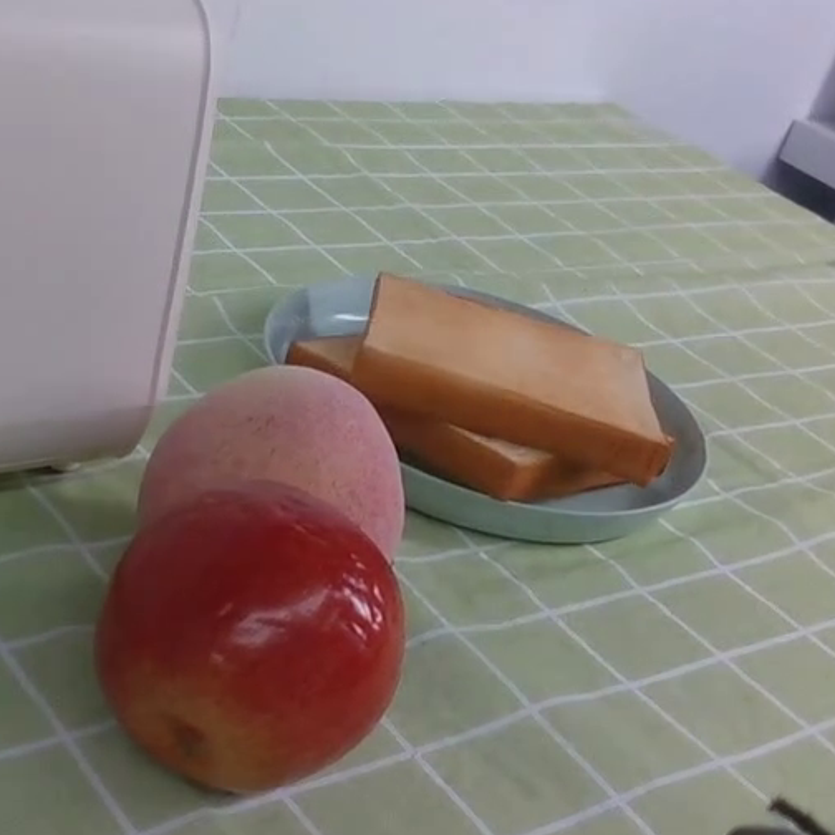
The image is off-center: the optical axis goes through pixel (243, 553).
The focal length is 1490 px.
### Along the camera axes (x right, y down, z forward), how far is the red apple from the camera in each direction? Give signed values in m.
(0.002, 0.014, 0.346)

